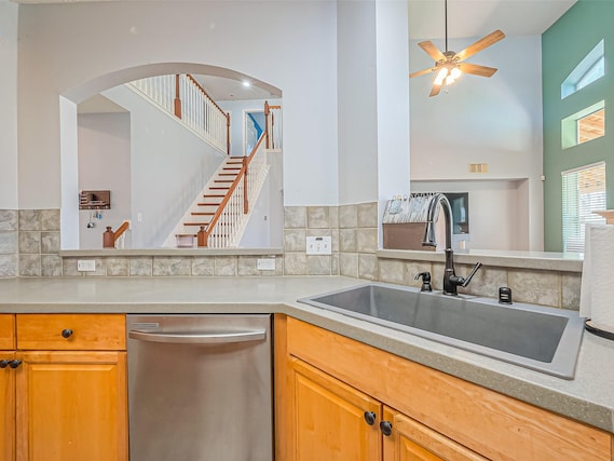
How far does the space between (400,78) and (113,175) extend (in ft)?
12.9

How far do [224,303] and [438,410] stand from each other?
2.68ft

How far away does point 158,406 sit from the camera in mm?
1254

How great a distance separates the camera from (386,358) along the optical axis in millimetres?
830

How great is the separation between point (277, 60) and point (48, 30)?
4.77ft

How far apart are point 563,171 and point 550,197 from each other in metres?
0.47

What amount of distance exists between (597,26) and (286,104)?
5.17 metres

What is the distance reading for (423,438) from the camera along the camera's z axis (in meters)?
0.74

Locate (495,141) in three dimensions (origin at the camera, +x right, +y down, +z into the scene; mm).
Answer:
(3276, -1531, 5352)

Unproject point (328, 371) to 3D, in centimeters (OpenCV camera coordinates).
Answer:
(7, 45, 101)

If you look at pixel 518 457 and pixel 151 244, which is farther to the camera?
pixel 151 244

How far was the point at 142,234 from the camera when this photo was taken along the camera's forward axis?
4392mm

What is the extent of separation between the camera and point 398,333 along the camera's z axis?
0.84 meters

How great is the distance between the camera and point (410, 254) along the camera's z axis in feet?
4.71

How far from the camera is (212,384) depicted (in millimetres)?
1236

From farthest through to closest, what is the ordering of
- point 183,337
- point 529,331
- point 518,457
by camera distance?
1. point 183,337
2. point 529,331
3. point 518,457

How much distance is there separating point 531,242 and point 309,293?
5.44 m

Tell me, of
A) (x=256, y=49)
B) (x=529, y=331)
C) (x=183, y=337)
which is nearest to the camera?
(x=529, y=331)

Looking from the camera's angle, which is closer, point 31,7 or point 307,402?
point 307,402

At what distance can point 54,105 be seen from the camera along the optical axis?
6.63 feet

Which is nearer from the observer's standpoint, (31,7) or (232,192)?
(31,7)

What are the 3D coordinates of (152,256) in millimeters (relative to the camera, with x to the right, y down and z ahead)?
(-937, 158, 1968)

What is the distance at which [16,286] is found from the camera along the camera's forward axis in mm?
1677
